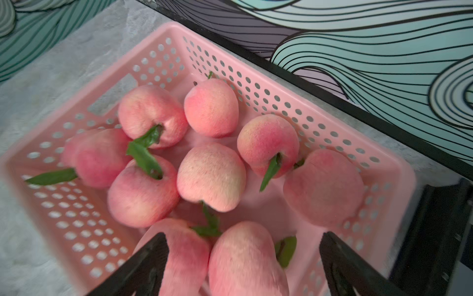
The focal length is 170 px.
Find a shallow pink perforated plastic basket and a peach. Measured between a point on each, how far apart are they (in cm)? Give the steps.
Shallow pink perforated plastic basket: pixel (92, 244), depth ≈ 16.5 cm
Peach: pixel (212, 172), depth ≈ 17.3 cm
Gap in the image plane ≈ 13.6 cm
Depth gap = 17.3 − 16.5 = 0.8 cm
Total distance = √(gap in the image plane² + depth gap²) = √(13.6² + 0.8²) = 13.6 cm
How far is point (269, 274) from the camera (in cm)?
14.0
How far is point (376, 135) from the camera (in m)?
0.257
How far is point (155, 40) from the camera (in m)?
0.230
